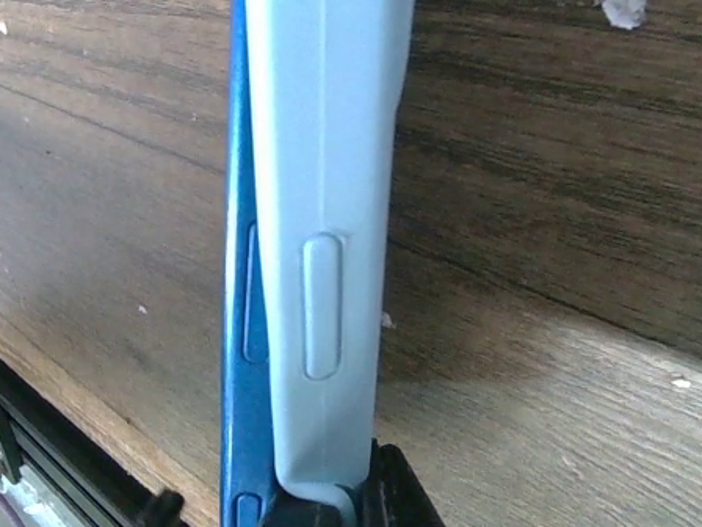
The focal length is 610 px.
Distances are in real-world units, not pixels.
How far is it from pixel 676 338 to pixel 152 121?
133 millimetres

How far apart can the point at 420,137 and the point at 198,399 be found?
0.453 ft

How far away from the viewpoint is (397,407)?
0.144 metres

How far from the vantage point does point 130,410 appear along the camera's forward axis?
0.254 meters

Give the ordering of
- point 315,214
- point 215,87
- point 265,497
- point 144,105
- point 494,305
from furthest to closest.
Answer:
point 144,105, point 215,87, point 494,305, point 265,497, point 315,214

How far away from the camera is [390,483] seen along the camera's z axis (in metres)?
0.076

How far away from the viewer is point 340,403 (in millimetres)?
68

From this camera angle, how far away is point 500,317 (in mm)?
115

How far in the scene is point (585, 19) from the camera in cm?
8.5

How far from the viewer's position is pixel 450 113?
10.5cm

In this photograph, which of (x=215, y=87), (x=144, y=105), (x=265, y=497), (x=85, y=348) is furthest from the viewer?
(x=85, y=348)

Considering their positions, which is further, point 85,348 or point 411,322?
point 85,348

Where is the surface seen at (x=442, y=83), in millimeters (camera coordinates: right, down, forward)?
(15, -30, 103)

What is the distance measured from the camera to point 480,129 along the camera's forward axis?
103 millimetres

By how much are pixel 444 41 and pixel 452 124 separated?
0.045 ft

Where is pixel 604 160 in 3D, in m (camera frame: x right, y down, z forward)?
(0.038, -0.015, 0.092)

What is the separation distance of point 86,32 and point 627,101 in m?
0.143

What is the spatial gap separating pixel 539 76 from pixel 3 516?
2.078 feet

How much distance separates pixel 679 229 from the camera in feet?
0.291

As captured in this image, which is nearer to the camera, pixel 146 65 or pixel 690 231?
pixel 690 231

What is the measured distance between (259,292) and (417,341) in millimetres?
64

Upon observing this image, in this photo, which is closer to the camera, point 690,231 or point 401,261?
point 690,231

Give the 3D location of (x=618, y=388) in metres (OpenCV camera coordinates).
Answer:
(0.046, 0.021, 0.105)
